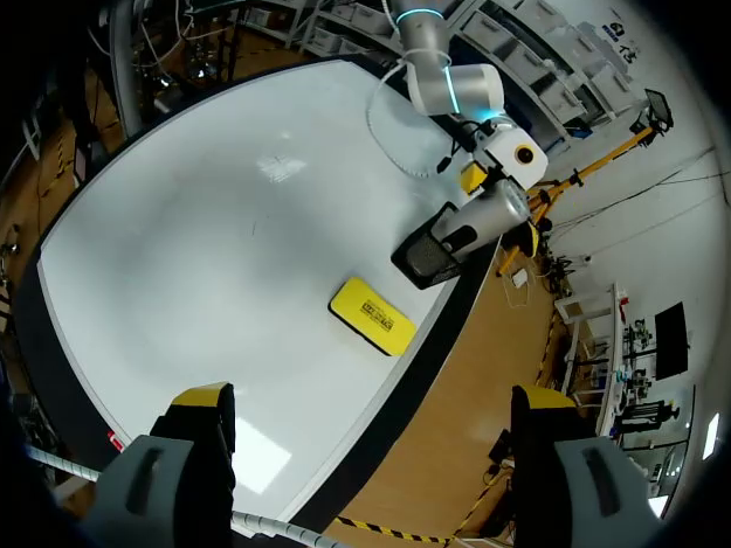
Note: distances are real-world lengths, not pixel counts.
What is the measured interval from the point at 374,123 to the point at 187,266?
43.8cm

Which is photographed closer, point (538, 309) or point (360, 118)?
point (360, 118)

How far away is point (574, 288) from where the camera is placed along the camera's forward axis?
2156 millimetres

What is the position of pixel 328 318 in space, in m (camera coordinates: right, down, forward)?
(-0.046, 0.054, 0.298)

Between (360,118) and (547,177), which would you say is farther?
(547,177)

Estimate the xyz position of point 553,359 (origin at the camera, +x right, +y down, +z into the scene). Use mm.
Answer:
(1736, 776, 1685)

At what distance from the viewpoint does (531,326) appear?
5.460ft

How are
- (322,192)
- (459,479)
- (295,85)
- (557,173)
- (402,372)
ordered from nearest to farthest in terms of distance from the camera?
(402,372)
(322,192)
(295,85)
(459,479)
(557,173)

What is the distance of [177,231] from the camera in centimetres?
24.9

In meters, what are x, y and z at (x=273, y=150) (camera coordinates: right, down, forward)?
(-0.148, -0.198, 0.339)

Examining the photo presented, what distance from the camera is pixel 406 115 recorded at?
1.669 feet

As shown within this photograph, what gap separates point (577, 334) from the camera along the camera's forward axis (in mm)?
1664

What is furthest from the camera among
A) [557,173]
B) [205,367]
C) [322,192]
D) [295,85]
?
[557,173]

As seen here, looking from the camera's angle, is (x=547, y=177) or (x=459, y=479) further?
(x=547, y=177)

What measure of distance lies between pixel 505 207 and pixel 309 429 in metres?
0.32

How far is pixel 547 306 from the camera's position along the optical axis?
72.74 inches

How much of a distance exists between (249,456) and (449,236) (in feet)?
1.15

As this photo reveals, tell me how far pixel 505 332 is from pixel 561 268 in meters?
1.34

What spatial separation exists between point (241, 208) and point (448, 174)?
41.8 centimetres

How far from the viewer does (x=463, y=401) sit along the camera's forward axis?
123.3 cm

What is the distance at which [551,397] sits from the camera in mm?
78

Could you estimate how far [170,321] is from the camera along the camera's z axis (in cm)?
21.8

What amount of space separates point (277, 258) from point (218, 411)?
23.8cm
